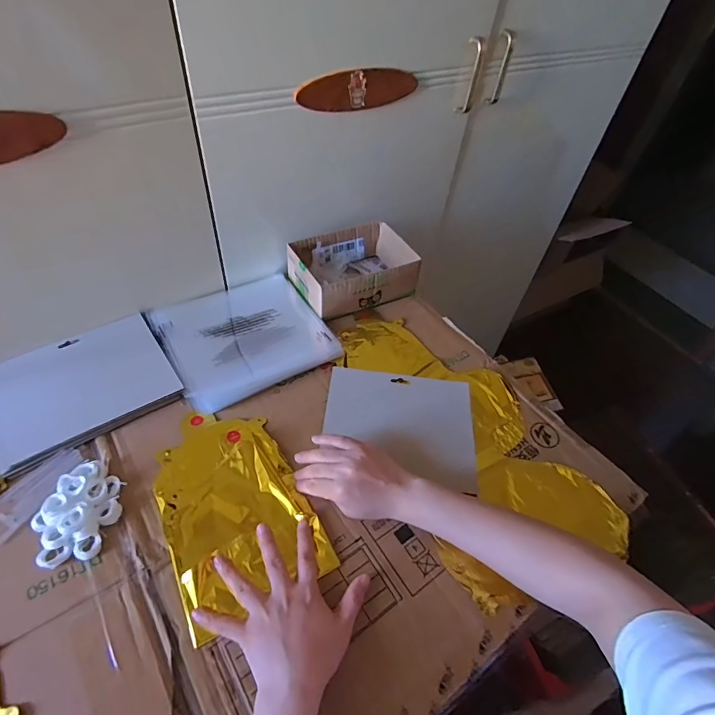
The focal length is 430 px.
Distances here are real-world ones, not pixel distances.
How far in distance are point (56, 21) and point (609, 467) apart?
49.86 inches

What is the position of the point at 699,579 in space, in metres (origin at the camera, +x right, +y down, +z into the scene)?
(0.627, 0.406, 0.781)

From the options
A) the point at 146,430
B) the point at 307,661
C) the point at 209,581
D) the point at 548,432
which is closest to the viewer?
the point at 307,661

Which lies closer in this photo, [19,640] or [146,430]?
[19,640]

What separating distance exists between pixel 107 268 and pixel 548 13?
43.61 inches

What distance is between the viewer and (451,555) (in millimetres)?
461

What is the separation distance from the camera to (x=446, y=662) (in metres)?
0.399

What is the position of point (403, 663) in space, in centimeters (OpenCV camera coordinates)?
(4.3, 28.6, 39.8)

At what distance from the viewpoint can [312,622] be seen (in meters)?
0.381

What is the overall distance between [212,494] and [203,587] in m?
0.093

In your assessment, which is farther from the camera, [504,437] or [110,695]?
[504,437]

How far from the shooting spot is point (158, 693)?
364mm

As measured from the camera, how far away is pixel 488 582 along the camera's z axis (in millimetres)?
453

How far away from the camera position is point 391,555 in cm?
45.7

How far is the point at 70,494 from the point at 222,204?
1.480ft

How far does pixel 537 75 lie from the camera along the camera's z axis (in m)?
1.036

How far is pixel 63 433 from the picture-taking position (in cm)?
51.8

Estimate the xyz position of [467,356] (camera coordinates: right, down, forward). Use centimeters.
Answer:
(16.8, -0.1, 65.2)

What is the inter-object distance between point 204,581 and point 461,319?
1346 mm

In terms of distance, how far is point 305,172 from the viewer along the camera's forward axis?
2.359ft

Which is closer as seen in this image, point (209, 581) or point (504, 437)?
point (209, 581)

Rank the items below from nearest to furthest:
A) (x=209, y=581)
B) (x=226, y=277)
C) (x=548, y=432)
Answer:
(x=209, y=581)
(x=548, y=432)
(x=226, y=277)

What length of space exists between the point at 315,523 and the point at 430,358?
0.986 feet
